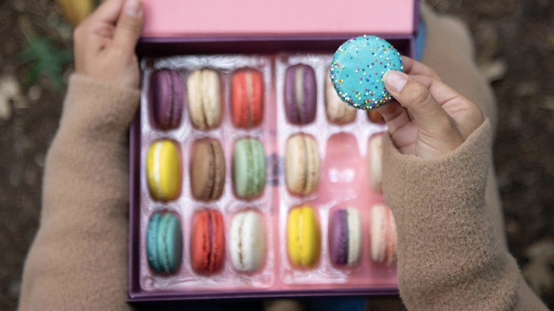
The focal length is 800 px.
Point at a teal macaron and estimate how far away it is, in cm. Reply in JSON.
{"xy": [364, 71], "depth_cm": 49.9}
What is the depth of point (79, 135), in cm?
56.2
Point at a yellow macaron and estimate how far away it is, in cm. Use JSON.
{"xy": [163, 170], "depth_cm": 57.1}
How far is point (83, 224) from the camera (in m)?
0.56
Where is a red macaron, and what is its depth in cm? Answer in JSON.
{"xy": [207, 241], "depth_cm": 57.0}
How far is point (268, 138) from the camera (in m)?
0.61
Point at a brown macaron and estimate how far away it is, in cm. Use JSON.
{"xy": [207, 170], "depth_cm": 57.8}
